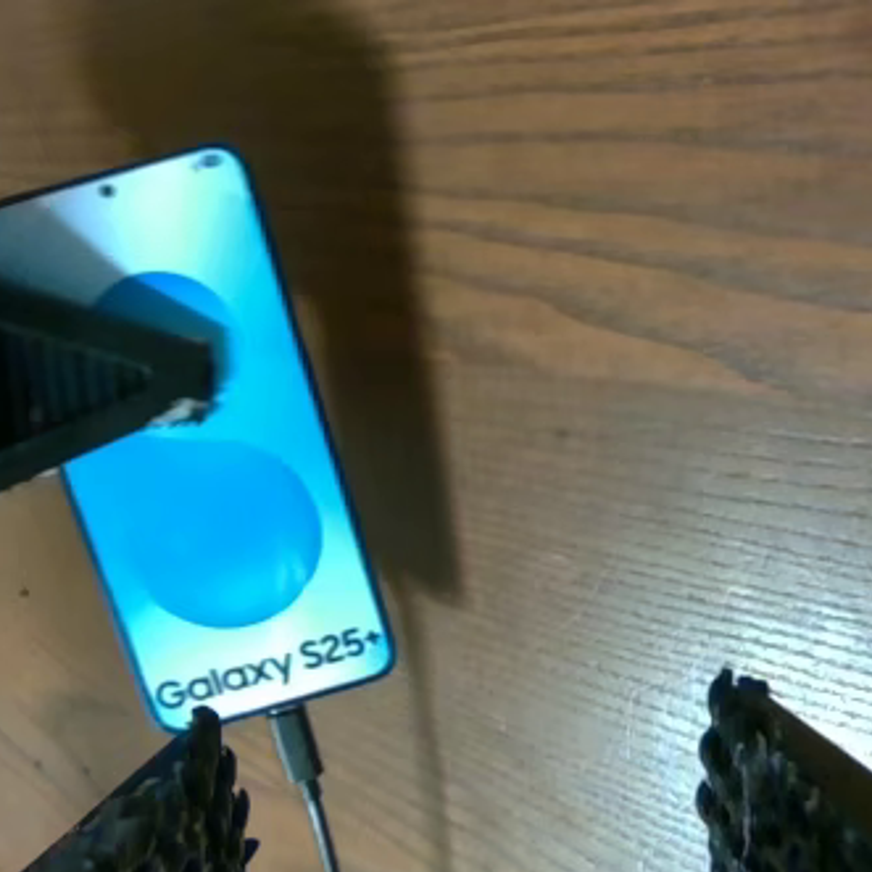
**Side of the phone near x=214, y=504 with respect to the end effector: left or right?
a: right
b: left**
b: left

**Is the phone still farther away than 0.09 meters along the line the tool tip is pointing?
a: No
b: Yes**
b: Yes

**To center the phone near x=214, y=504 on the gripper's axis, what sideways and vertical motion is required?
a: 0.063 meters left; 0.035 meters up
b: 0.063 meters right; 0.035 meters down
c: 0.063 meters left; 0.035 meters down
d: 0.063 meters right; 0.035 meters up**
c: 0.063 meters left; 0.035 meters down

